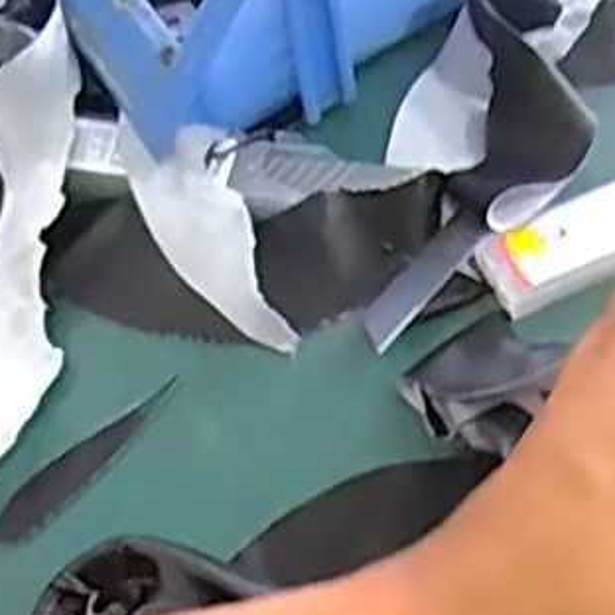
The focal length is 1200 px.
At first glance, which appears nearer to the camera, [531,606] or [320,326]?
[531,606]

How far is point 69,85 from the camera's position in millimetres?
387

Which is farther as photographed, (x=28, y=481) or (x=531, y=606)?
(x=28, y=481)

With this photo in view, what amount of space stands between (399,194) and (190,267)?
0.219 ft

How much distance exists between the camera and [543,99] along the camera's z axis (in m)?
0.365

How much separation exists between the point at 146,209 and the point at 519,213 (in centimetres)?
11.4

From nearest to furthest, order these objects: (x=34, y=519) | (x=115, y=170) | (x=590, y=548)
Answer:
(x=590, y=548), (x=34, y=519), (x=115, y=170)

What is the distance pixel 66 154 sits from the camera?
38.2 cm

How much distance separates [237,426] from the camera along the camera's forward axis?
13.38 inches

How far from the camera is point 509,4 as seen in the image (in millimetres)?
381

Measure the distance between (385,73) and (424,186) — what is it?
0.184ft

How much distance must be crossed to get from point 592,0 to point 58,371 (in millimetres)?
206

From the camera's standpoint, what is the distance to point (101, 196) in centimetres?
38.1

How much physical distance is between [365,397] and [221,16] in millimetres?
114

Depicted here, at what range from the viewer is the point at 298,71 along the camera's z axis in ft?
1.227

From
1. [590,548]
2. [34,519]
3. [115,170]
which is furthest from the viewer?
[115,170]

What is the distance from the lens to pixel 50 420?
351mm

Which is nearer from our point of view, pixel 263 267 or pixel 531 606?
pixel 531 606

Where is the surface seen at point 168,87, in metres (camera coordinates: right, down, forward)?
(-0.041, -0.065, 0.354)

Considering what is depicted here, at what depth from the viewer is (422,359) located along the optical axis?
343mm

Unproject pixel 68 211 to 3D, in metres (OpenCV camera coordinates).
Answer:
(-0.074, -0.030, 0.378)

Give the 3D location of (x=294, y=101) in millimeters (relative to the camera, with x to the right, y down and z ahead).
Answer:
(-4, -67, 389)
